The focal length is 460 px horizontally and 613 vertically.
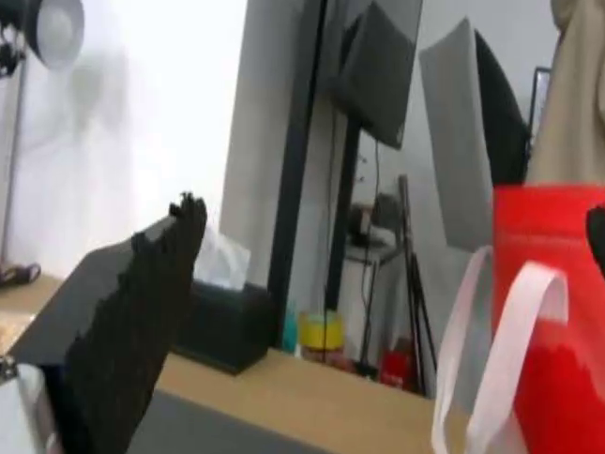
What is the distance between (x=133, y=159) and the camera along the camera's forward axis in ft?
3.573

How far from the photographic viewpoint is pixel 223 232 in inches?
40.55

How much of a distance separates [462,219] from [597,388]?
5.816ft

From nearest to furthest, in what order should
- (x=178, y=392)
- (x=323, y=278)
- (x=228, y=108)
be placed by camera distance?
(x=178, y=392) → (x=228, y=108) → (x=323, y=278)

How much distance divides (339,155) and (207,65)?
25.40 inches

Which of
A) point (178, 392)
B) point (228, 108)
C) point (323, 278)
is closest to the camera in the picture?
point (178, 392)

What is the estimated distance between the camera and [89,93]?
3.711 feet

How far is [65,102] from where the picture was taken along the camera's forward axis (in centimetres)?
116.1

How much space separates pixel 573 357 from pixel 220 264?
67.9 centimetres

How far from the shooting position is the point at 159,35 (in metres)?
1.049

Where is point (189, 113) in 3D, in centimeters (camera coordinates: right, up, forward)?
(-24.1, 18.4, 102.7)

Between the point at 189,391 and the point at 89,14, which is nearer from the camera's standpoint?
the point at 189,391

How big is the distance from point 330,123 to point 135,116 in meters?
0.565

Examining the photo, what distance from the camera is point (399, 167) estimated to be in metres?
3.207

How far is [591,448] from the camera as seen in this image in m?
0.227

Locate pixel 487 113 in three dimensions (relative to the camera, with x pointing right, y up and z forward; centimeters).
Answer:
(70.8, 32.9, 169.6)

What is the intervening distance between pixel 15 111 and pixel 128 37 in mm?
352

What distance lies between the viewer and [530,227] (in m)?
0.262

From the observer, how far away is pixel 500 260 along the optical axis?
0.287 meters

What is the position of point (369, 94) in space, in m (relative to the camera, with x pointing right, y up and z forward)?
(0.164, 0.246, 1.123)

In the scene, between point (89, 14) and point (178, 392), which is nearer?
point (178, 392)

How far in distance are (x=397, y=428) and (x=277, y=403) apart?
18.9 cm

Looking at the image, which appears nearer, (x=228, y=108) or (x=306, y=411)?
(x=306, y=411)
